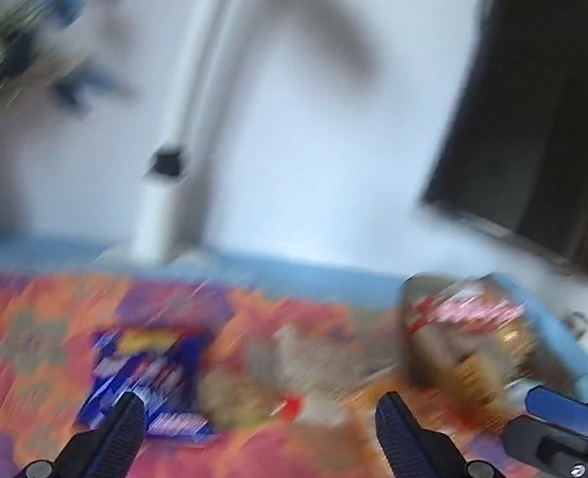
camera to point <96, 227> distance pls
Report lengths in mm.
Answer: 424 millimeters
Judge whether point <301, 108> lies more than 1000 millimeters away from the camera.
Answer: No
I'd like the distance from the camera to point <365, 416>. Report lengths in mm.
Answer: 246 millimeters
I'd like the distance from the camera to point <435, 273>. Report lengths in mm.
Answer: 664 millimeters
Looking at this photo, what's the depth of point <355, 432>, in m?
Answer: 0.277 meters
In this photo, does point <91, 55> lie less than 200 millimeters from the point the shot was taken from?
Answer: No
